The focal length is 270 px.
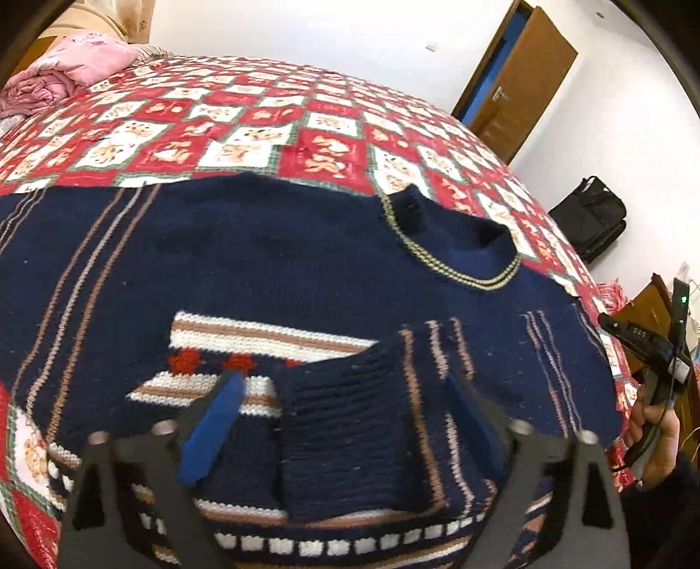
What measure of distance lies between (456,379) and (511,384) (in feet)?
0.264

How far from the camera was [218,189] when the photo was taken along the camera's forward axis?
0.166m

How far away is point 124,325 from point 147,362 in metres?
0.027

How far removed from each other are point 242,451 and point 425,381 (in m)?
0.091

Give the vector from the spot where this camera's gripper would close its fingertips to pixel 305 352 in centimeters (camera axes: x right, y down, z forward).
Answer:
(-1.8, -0.9, -0.2)

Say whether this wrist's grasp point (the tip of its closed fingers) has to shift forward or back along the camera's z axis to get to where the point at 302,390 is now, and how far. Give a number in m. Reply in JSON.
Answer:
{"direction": "back", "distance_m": 0.020}

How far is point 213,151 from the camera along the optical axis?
232 millimetres

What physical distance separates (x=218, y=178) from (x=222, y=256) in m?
0.073

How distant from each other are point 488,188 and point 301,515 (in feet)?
1.774

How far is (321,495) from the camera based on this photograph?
0.089 metres

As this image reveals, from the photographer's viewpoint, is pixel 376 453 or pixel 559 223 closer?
pixel 376 453

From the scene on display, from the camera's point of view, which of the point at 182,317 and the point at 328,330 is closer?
the point at 182,317

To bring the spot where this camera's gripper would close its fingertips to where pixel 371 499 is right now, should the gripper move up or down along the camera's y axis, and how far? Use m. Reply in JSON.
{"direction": "down", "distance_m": 0.053}

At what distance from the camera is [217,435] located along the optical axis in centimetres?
7.6

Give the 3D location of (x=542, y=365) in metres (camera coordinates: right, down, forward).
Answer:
(0.159, 0.053, 0.164)

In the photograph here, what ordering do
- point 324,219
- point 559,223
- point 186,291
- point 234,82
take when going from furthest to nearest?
point 559,223 → point 234,82 → point 324,219 → point 186,291

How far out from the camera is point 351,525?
0.089 m

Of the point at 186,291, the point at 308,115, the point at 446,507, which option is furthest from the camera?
the point at 308,115

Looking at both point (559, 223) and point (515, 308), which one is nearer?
point (515, 308)

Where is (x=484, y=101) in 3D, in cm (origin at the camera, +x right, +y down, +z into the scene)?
(114.6, -158.6, 148.3)

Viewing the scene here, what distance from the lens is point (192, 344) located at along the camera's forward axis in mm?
110

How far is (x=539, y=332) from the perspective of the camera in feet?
0.612

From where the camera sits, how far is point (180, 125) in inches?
9.95

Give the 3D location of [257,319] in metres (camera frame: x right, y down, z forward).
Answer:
(-0.043, 0.010, 0.130)

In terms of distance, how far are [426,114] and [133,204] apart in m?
0.864

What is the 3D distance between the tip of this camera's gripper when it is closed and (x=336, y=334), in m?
0.019

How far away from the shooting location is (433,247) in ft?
0.672
